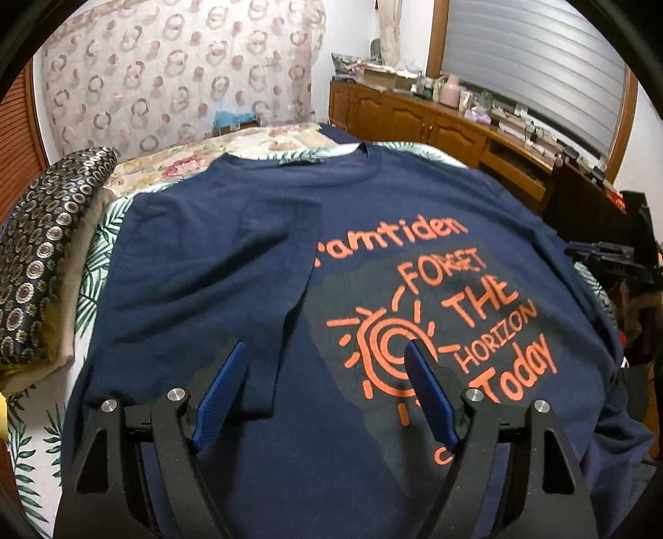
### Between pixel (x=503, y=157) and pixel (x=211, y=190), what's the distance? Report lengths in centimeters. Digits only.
130.2

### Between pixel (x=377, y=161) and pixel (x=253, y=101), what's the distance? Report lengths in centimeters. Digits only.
181.6

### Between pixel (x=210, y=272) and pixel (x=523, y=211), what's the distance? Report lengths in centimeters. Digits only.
37.6

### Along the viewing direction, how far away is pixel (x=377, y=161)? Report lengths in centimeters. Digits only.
29.4

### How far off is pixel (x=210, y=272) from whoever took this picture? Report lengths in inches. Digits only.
6.1

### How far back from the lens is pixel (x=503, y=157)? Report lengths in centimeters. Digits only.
92.3

